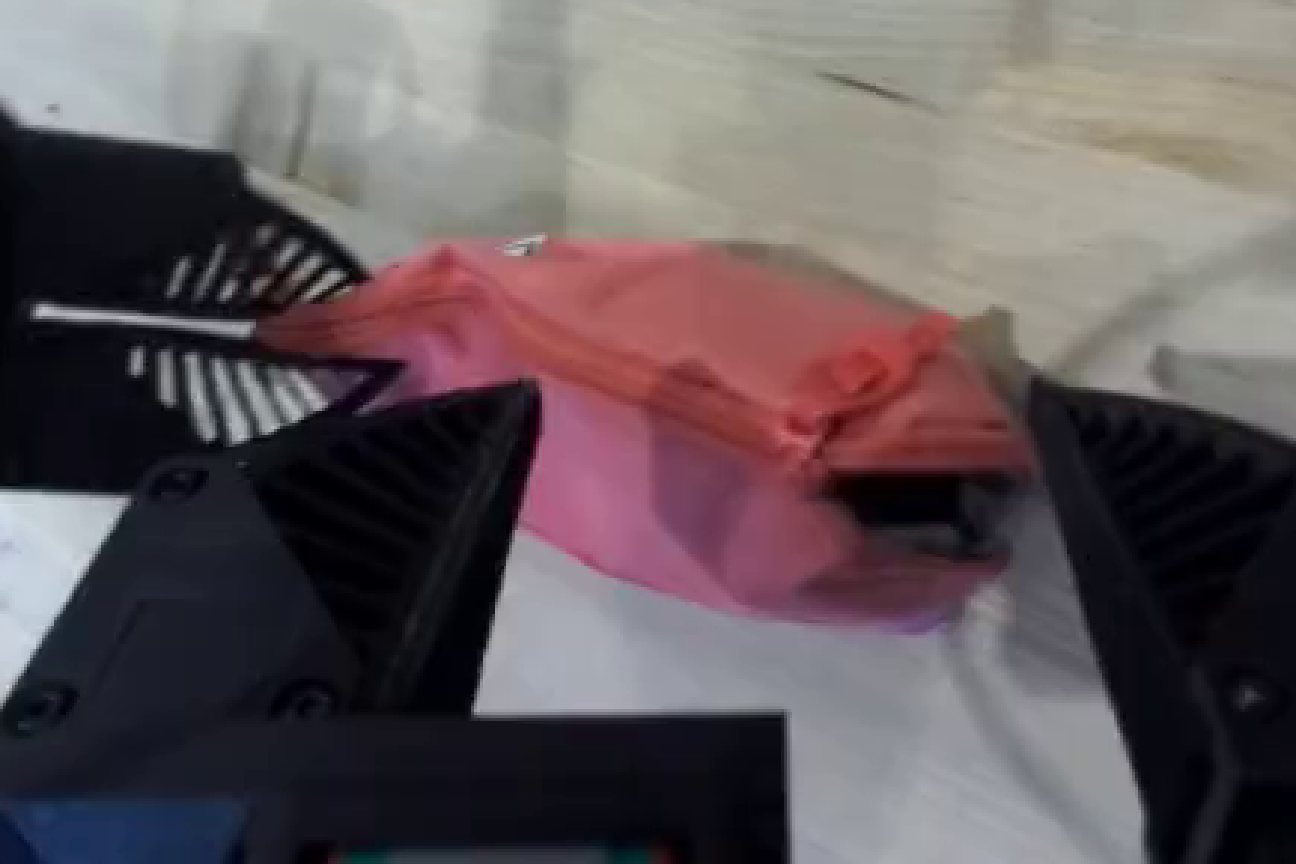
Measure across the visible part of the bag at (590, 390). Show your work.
Actual size ≈ 18.1 cm
Edge pixels: (309, 307), (972, 504)
Apparent size = √((972 − 309)² + (504 − 307)²) = 692 px
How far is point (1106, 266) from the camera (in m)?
0.292
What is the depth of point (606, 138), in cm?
35.5
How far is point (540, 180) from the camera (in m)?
0.366
